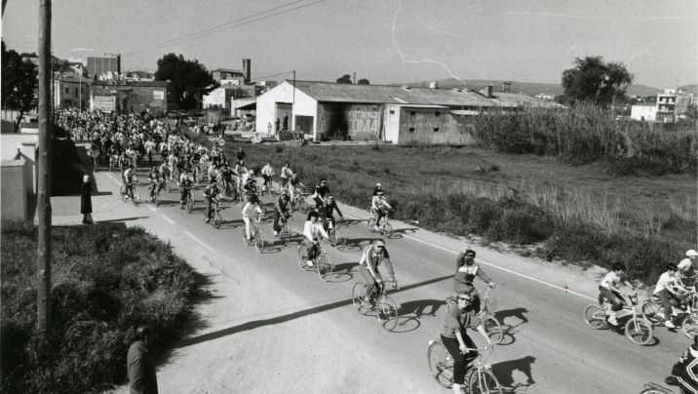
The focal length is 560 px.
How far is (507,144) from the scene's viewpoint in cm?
5575

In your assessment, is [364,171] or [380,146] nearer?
[364,171]

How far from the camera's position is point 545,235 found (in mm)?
18641

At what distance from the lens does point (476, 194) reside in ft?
83.3

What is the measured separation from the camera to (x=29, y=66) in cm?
6247

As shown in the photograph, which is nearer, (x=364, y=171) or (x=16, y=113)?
(x=364, y=171)

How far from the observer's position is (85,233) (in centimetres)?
1569

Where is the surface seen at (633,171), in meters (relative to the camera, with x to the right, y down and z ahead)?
(20.26, -1.84, 40.03)

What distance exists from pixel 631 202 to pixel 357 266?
742 inches

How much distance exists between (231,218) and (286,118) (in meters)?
43.1

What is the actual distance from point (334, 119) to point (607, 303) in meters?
52.3

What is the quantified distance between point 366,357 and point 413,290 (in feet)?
13.0

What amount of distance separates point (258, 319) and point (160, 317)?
6.55ft

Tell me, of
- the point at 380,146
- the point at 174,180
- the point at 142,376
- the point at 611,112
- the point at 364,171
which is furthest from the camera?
the point at 380,146

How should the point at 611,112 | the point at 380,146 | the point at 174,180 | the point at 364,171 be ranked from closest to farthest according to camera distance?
the point at 174,180
the point at 364,171
the point at 611,112
the point at 380,146

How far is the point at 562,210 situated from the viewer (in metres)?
20.1

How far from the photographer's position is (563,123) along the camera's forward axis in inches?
1914

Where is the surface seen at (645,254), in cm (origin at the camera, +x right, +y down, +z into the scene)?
(803, 154, 1519)

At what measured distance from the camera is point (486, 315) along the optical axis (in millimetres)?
10789

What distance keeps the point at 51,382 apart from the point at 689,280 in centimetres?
1286

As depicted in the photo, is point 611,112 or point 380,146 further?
point 380,146

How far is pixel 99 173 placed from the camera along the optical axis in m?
33.6

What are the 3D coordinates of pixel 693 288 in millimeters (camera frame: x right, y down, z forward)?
(7352, 1945, 11977)
